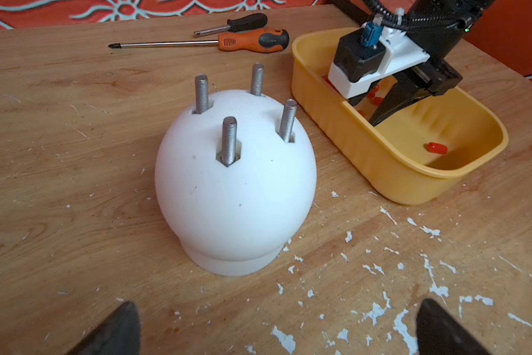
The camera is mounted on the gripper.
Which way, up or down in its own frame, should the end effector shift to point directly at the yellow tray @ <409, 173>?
down

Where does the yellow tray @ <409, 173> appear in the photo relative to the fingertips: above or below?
above

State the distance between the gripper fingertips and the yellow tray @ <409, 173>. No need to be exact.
9 inches

